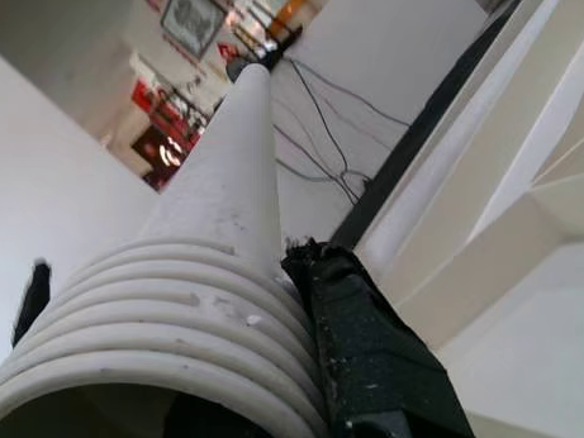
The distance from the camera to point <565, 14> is 18 inches.
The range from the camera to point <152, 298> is 3 inches.
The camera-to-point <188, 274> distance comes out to 3 inches.
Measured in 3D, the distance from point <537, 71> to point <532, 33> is 2 inches.
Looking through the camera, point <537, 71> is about 17 inches away.
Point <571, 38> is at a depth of 17 inches.
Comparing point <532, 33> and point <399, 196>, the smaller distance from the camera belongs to point <399, 196>.
